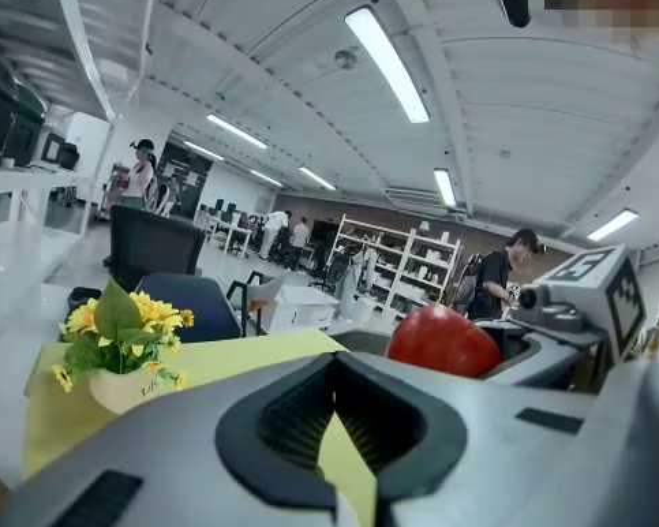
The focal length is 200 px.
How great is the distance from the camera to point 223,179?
463.7 centimetres

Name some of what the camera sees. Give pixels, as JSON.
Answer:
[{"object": "apple", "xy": [442, 343]}]

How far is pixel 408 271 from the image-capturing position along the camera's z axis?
14.253ft

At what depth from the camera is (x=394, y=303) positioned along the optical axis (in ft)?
14.427

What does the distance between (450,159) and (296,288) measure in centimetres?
289.9

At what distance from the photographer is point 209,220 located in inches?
180.15

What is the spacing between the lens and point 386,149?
3080mm

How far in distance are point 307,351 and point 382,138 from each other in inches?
127.68

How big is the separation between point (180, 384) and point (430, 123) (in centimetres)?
304.1

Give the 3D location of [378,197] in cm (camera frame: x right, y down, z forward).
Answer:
(118.4, -158.6, 473.2)

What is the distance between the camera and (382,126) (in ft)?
8.300

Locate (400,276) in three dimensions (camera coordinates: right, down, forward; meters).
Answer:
(1.542, 0.290, 4.365)

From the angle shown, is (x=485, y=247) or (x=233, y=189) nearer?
(x=485, y=247)

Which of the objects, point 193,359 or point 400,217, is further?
point 400,217

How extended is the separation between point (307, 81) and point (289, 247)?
3.364m

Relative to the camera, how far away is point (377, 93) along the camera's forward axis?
1.942 metres

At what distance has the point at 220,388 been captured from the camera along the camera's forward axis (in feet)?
0.224
